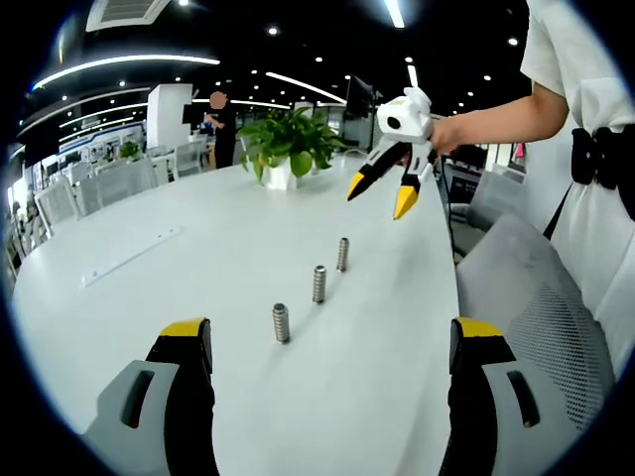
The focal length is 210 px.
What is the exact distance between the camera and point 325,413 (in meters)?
0.141

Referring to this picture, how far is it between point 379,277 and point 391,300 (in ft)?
0.189

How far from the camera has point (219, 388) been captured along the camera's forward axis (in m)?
0.146

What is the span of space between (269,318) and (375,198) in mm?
602

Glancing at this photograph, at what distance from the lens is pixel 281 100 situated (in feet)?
17.388

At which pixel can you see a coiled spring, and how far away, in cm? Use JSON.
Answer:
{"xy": [319, 286], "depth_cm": 26.1}

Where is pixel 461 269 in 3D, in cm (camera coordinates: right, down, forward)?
(26.7, 7.0, 35.2)

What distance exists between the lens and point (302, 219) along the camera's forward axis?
0.520 m

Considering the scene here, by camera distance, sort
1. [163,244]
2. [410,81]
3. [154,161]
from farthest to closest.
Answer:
1. [410,81]
2. [154,161]
3. [163,244]

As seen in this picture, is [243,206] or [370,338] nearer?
[370,338]

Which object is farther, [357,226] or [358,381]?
[357,226]

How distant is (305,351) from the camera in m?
0.205

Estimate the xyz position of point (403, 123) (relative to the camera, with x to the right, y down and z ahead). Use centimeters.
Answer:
(10.9, -15.8, 25.8)

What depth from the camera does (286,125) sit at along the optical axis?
0.610 metres

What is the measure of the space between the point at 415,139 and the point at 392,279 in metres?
0.226

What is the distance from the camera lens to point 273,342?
21.0 centimetres

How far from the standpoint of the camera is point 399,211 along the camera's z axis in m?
0.270

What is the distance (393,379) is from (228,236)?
1.287 feet
